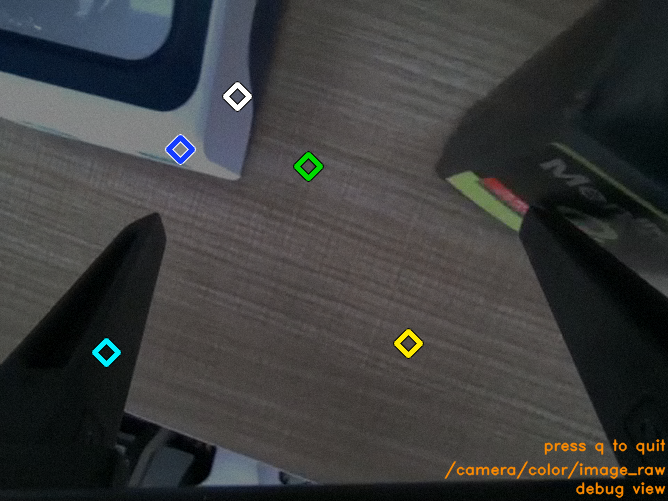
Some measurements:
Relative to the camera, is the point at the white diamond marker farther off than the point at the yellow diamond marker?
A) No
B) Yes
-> A
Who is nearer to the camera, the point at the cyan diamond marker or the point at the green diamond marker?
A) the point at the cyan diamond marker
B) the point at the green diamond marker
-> A
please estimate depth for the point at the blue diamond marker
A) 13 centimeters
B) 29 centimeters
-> A
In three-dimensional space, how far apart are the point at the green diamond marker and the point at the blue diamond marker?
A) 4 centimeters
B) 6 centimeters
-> B
